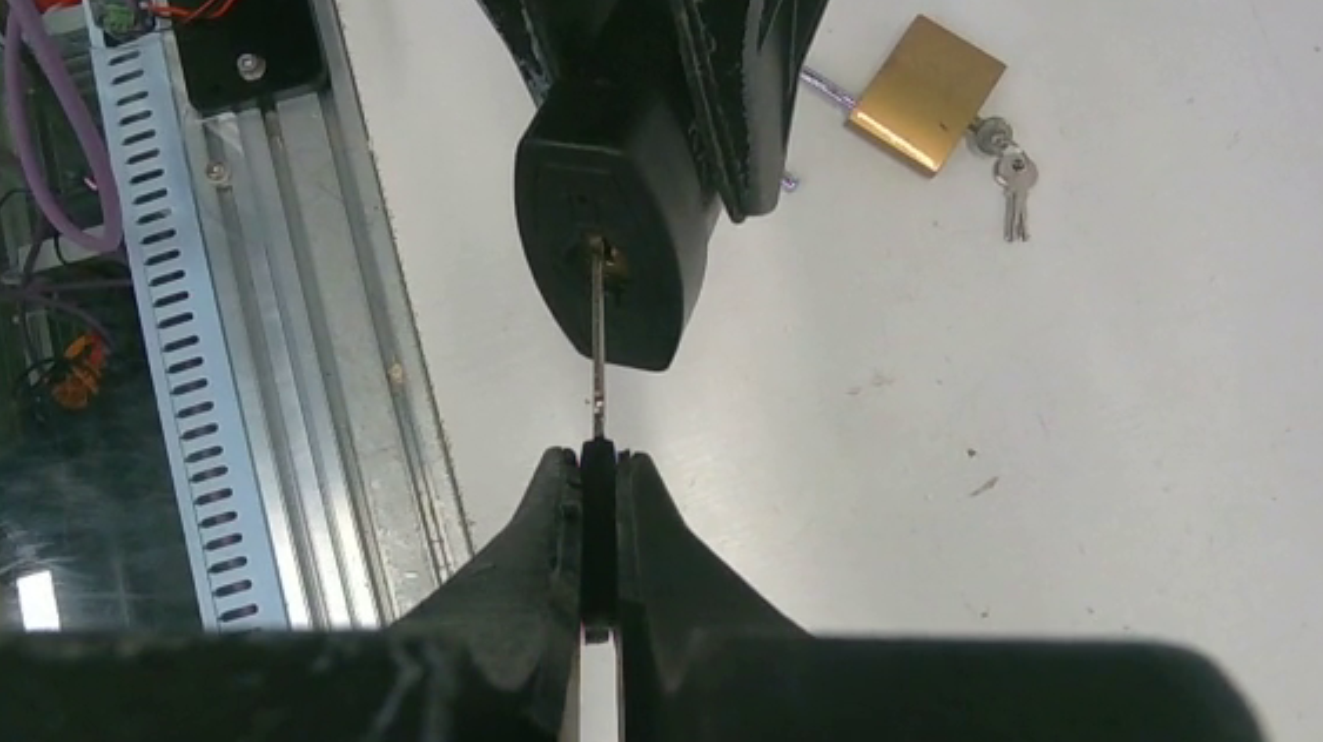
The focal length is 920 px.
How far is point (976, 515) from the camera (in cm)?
41.7
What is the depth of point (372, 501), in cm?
42.5
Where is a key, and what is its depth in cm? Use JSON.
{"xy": [1013, 167], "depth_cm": 44.2}
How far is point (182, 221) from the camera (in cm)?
44.9
